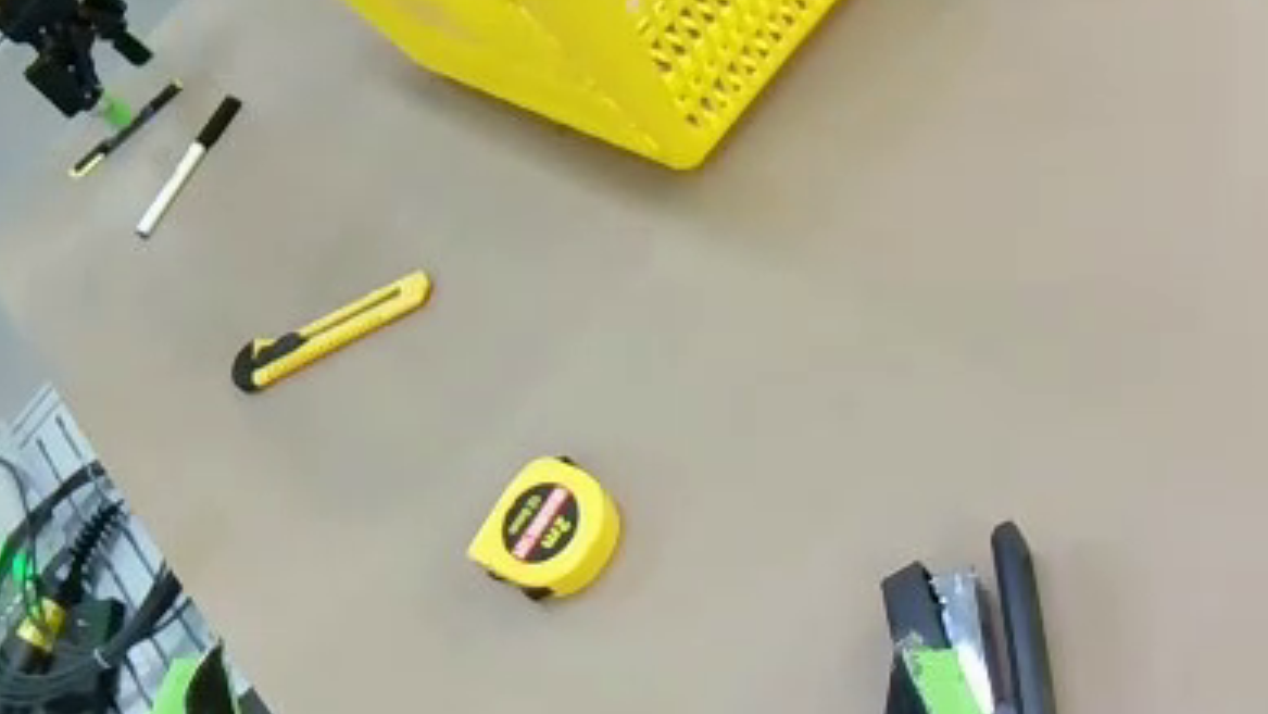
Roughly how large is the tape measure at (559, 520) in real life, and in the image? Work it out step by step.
Real span ≈ 5.8 cm
Endpoints: (516, 586), (589, 478)
Span in the image = √((589 - 516)² + (586 - 478)²) = 130 px
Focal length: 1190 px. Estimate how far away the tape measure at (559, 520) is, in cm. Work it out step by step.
Depth = focal length × real span / span in the image = 1190 × 5.8 / 130 = 53.1 cm
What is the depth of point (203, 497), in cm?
68.4
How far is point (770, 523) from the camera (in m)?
0.49
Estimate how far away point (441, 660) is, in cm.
53.2
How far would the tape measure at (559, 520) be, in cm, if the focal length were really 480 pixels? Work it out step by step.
Depth = focal length × real span / span in the image = 480 × 5.8 / 130 = 21.4 cm
